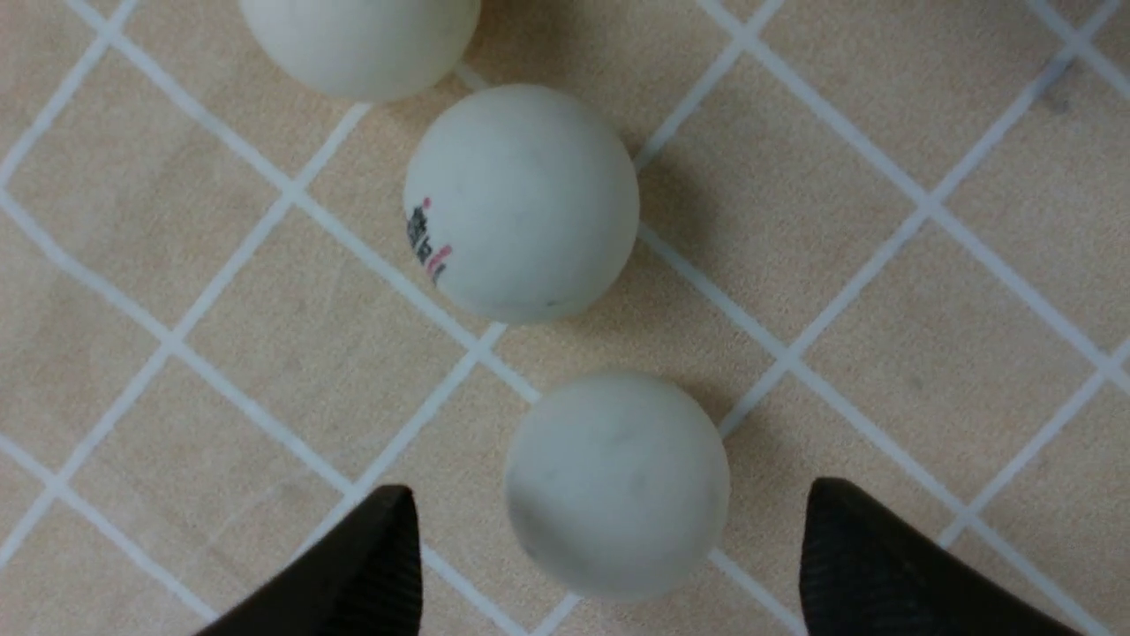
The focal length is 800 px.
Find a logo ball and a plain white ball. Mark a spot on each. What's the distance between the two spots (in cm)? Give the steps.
Logo ball: at (521, 203), depth ≈ 11.9 cm
Plain white ball: at (618, 480), depth ≈ 12.8 cm
Difference across the image ≈ 4.5 cm
Depth difference = 12.8 − 11.9 = 0.9 cm
Straight-line distance = √(difference across the image² + depth difference²) = √(4.5² + 0.9²) = 4.6 cm
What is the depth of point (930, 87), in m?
0.15
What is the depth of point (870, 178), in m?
0.15
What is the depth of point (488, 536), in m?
0.16
